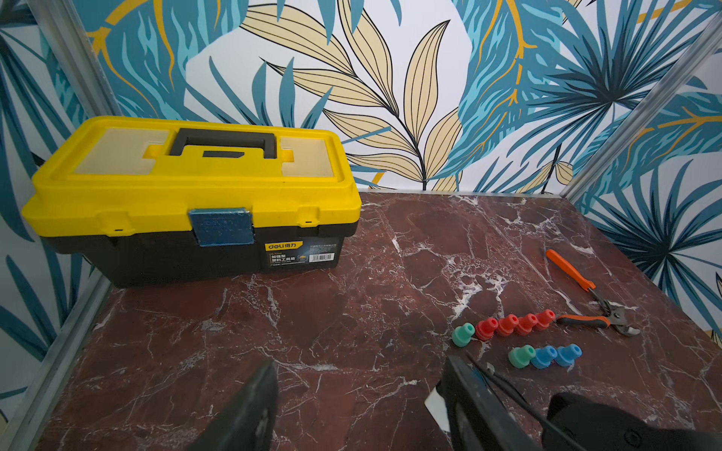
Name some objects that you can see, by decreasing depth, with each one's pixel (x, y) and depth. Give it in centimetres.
orange handled pliers: [615, 317]; 50.8 cm
yellow black toolbox: [145, 201]; 27.7 cm

